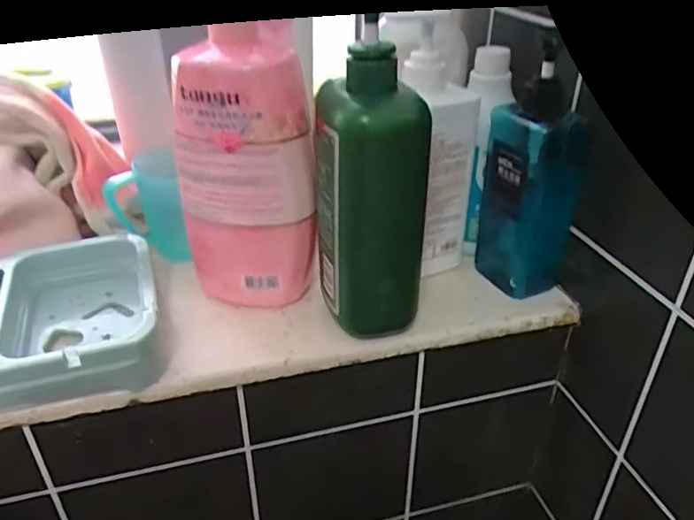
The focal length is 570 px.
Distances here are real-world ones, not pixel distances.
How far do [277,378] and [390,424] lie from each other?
0.13m

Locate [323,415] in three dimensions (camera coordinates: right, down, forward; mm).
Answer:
(-20, 130, 480)

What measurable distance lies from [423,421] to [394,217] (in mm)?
211

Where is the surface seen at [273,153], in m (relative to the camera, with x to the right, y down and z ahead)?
(-0.054, -0.078, 0.418)

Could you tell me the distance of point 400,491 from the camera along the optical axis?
22.23 inches

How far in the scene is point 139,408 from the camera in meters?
0.42

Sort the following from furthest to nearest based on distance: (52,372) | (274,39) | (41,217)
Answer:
(41,217), (274,39), (52,372)

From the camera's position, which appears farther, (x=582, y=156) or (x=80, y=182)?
(x=80, y=182)

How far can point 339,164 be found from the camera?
38.1 centimetres

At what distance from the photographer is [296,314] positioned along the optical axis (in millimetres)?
488

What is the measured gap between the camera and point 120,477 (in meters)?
0.46

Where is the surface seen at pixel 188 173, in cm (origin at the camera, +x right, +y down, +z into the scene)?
(-12.5, -6.8, 45.2)

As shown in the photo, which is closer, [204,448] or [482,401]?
[204,448]

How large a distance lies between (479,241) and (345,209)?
185mm

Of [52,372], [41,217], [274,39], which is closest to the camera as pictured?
[52,372]

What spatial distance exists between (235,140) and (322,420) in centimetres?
24.0

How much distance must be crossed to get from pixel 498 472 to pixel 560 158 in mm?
330

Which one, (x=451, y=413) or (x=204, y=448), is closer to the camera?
(x=204, y=448)

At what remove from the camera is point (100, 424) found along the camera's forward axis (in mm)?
419

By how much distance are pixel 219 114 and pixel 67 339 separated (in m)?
0.21

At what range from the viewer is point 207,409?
43.8 centimetres

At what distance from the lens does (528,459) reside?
595 millimetres

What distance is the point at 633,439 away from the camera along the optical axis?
45.4cm
